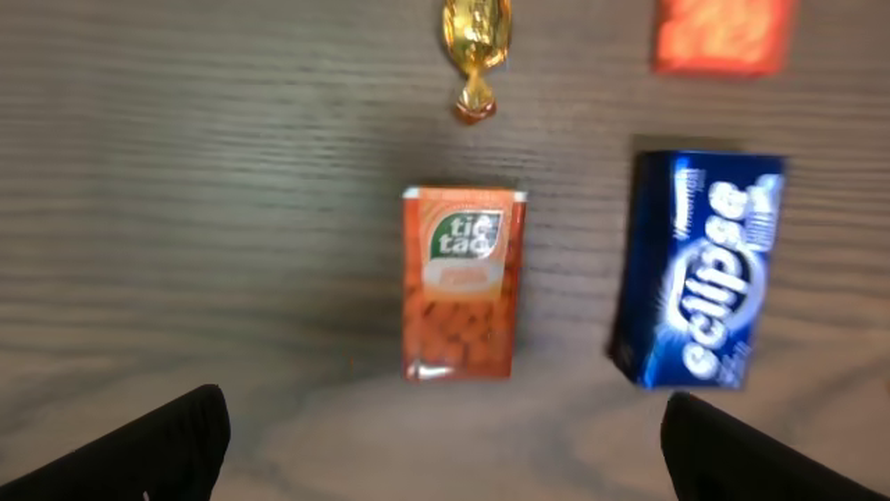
Estimate the distance between the camera and the orange mint box at (463, 284). In mm, please.
Answer:
The orange mint box at (463, 284) sits about 133 millimeters away.
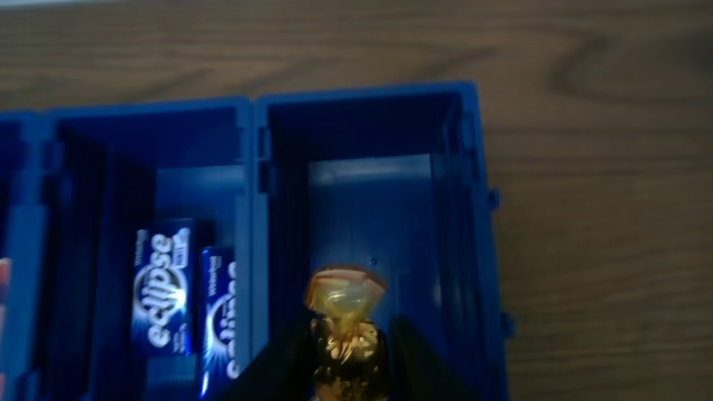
Estimate the distance between the camera and the blue tray at (259, 167). In mm, please.
Answer:
The blue tray at (259, 167) sits about 159 millimeters away.
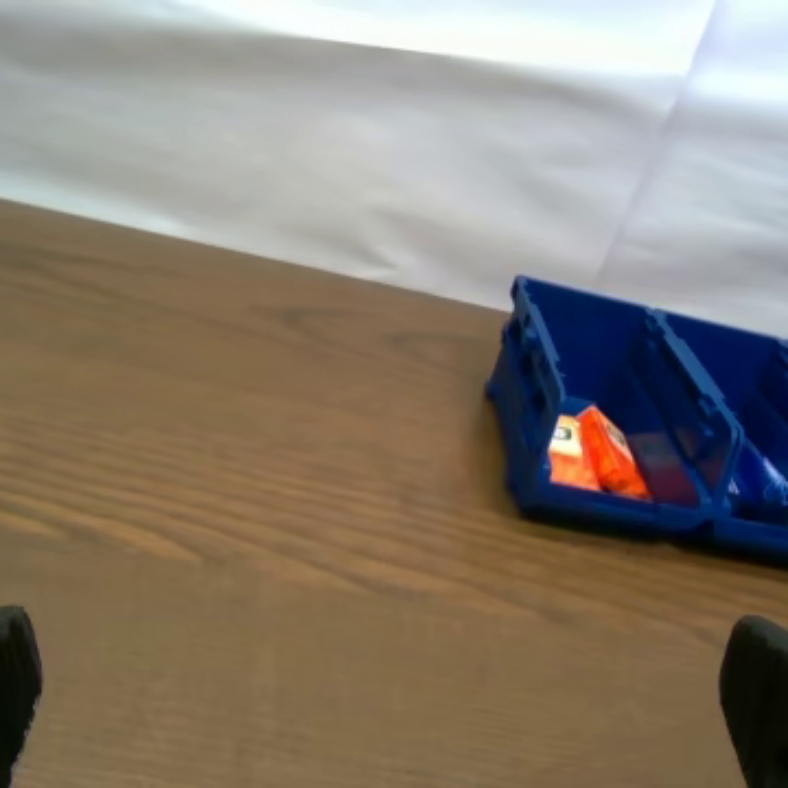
Estimate the distance between the camera and the distant tray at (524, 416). In mm, please.
Answer:
The distant tray sits about 405 millimeters away.
